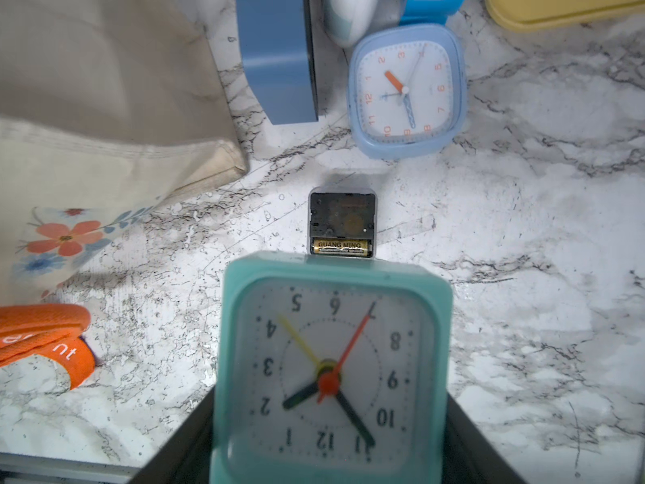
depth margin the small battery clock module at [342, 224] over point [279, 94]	4.7 centimeters
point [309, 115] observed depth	22.9 centimeters
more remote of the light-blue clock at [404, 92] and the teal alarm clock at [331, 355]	the light-blue clock
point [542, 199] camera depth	23.7 centimeters
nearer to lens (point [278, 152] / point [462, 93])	point [462, 93]
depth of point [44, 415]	31.7 centimeters
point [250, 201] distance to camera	27.7 centimeters
